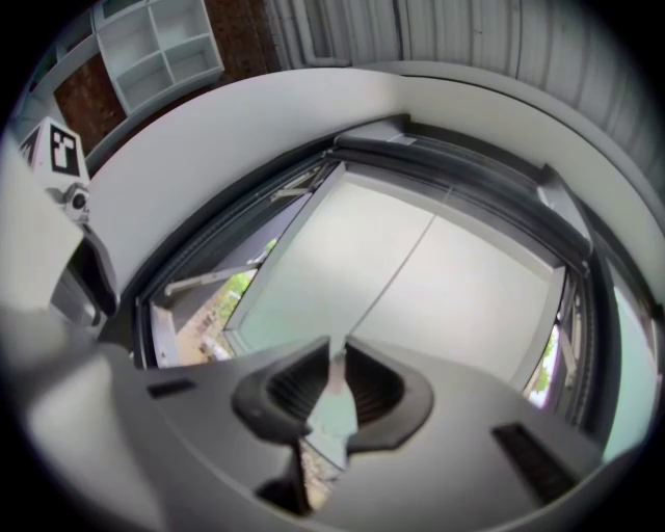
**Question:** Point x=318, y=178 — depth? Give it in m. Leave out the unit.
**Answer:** 0.506

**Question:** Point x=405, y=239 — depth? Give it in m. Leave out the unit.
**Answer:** 0.404

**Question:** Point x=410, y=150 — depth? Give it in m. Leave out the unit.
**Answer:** 0.351

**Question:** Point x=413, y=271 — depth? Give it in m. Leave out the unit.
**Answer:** 0.372

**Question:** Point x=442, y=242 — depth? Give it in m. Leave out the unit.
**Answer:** 0.366

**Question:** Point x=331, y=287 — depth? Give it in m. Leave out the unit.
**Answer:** 0.438

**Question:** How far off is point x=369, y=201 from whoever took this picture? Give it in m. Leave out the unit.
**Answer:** 0.485

